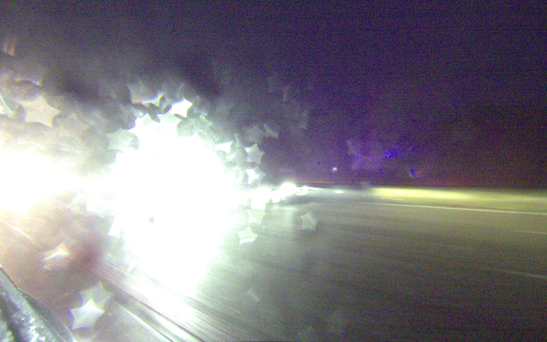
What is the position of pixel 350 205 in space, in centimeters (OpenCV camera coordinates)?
(360, 154, 1259)

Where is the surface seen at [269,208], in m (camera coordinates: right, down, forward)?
(0.00, 1.58, 11.97)

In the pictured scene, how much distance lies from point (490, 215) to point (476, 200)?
2.43m

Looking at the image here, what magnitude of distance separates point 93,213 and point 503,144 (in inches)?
1541

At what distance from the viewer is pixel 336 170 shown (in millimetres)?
29059

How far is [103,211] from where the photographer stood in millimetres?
12162

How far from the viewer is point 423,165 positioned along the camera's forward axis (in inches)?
938

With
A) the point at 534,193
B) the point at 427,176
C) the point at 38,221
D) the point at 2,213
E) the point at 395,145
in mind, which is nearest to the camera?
the point at 38,221

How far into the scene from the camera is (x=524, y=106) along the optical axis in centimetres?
5045

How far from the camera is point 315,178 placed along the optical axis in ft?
100

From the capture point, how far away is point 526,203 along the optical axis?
33.9ft

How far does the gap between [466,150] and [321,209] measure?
675 inches

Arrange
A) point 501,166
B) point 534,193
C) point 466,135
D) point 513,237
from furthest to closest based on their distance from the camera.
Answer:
point 501,166 → point 466,135 → point 534,193 → point 513,237

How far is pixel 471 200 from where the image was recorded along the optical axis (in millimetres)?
11430

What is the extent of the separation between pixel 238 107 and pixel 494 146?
39785 millimetres

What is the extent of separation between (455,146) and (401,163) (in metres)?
4.18

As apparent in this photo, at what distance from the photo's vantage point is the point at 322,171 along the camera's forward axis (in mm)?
30099

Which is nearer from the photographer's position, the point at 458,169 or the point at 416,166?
the point at 458,169

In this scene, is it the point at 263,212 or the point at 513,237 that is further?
the point at 263,212

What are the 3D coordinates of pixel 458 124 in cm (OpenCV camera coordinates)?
(1474, -347, 2211)

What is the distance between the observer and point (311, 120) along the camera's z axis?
67.1 m

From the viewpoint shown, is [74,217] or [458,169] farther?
[458,169]

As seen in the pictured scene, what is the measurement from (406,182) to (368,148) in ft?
14.6
